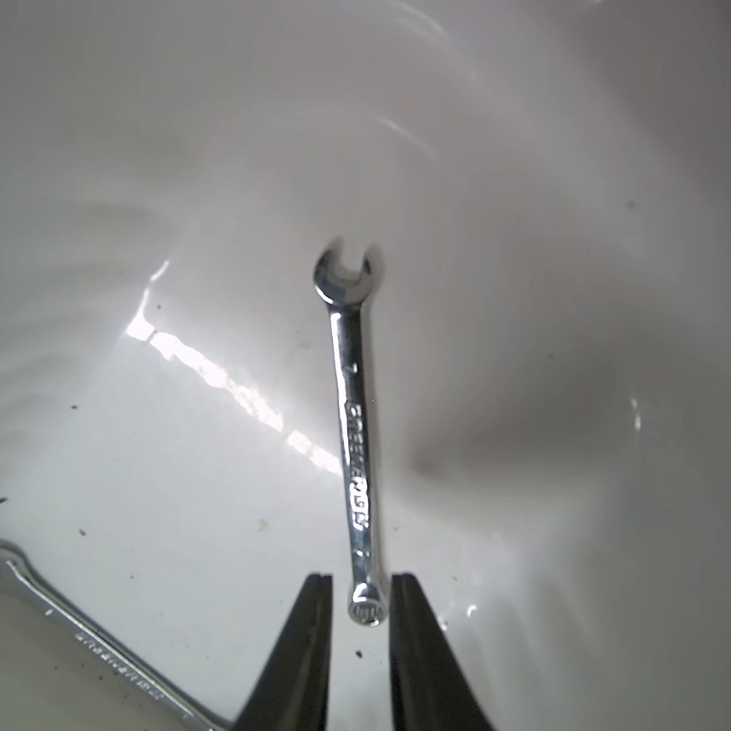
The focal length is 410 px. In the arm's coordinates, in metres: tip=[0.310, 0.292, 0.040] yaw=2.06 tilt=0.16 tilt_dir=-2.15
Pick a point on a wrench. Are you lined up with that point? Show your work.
Wrench: at (343, 293)
Spot straight below the gripper: (357, 504)
Error right in the picture ~ -0.005 m
Error up in the picture ~ 0.061 m
Picture right, in the arm's axes = (cos(yaw), sin(yaw)) = (cos(2.06), sin(2.06)) = (-0.470, 0.883)
Picture up, in the arm's axes = (-sin(yaw), cos(yaw)) = (-0.883, -0.470)
Move = error right * picture right + error up * picture up = -0.005 * (-0.470, 0.883) + 0.061 * (-0.883, -0.470) = (-0.052, -0.033) m
New position = tip + move = (0.310, 0.292) + (-0.052, -0.033) = (0.258, 0.259) m
Length of the move = sqrt((-0.052)**2 + (-0.033)**2) = 0.062 m
Lined up (within 0.02 m)? 0.062 >= 0.02, so no
